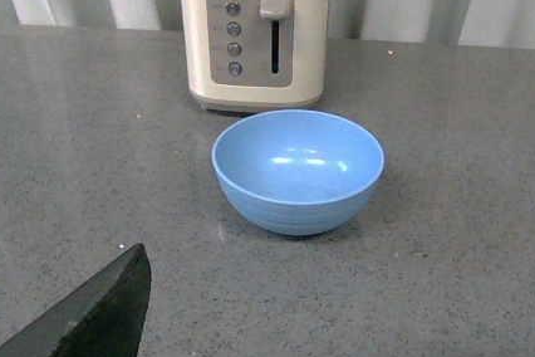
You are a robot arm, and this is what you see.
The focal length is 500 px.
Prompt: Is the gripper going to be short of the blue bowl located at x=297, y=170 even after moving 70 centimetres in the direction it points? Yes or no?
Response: no

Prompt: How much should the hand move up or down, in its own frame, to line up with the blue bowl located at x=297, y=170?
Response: down 16.5 centimetres

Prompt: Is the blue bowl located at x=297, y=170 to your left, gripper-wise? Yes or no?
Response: yes

